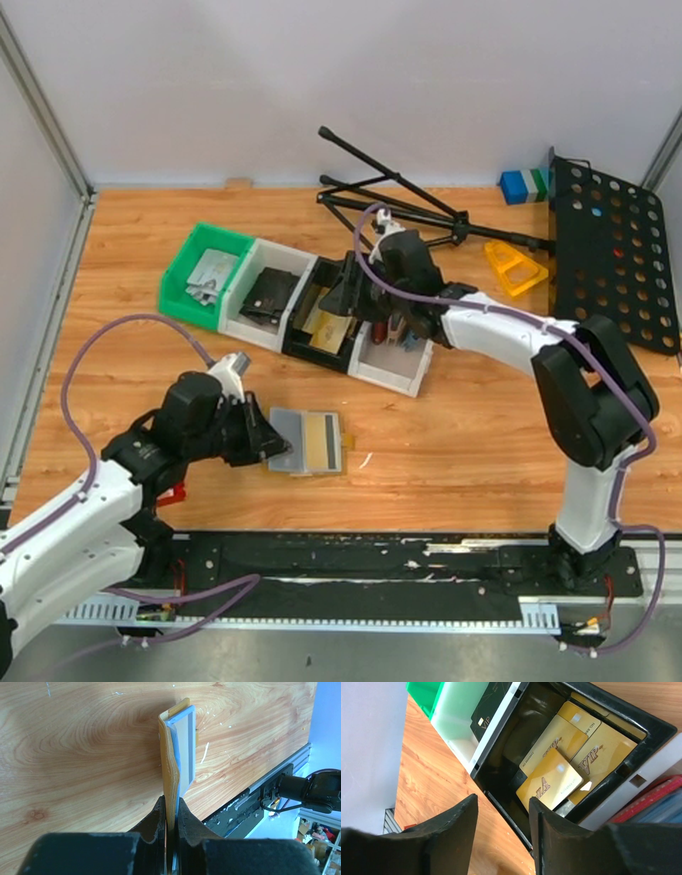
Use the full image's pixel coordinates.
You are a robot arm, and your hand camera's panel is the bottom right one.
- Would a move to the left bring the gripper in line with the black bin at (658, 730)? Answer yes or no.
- no
